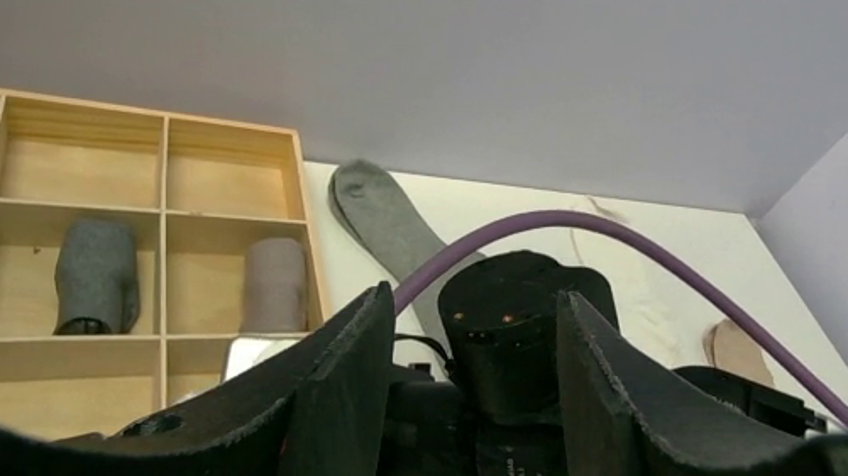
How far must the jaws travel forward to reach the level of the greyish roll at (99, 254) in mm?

182

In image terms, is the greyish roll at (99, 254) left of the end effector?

yes

